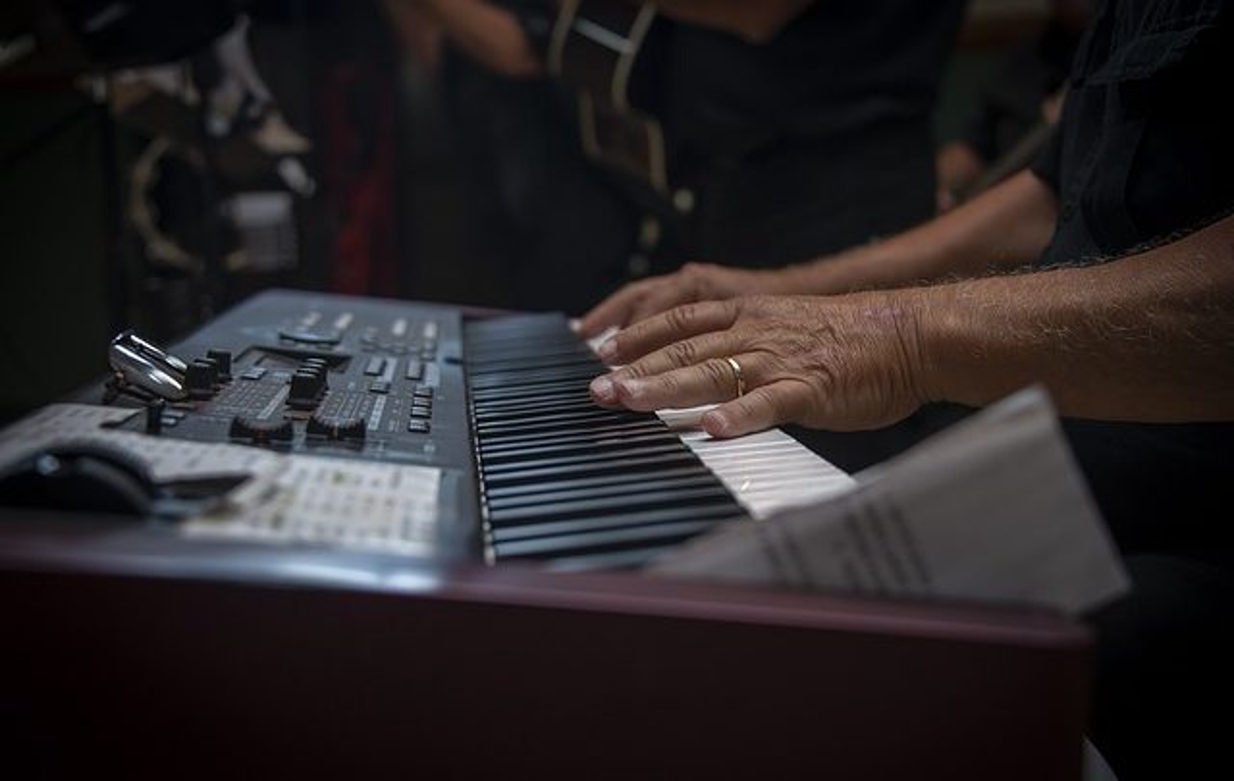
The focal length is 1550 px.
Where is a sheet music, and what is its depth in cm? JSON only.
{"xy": [941, 523], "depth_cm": 58.1}
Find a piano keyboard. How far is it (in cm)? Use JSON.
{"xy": [604, 457], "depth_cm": 77.8}
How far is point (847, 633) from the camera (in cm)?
56.5
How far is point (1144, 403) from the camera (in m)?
0.786
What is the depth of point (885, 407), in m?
0.824
